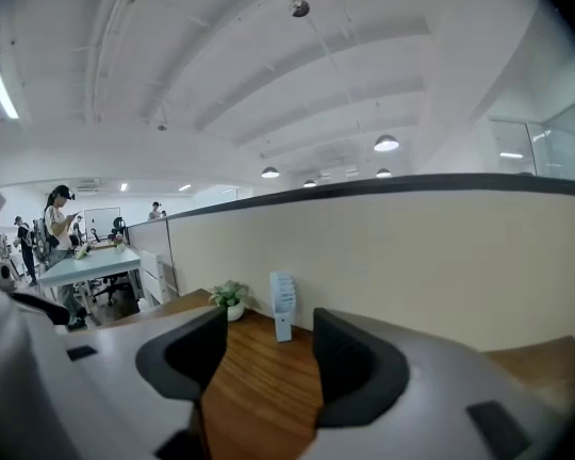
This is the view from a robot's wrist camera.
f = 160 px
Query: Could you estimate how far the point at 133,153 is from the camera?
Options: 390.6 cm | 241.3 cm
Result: 241.3 cm
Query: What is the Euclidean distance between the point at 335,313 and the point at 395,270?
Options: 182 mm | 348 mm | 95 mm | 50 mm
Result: 182 mm
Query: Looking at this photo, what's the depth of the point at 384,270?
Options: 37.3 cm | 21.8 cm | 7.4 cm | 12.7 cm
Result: 21.8 cm
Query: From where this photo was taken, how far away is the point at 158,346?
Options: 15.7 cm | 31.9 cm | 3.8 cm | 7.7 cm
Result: 3.8 cm
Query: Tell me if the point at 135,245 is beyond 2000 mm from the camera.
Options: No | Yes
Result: No
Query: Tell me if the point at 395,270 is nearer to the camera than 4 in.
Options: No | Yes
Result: No
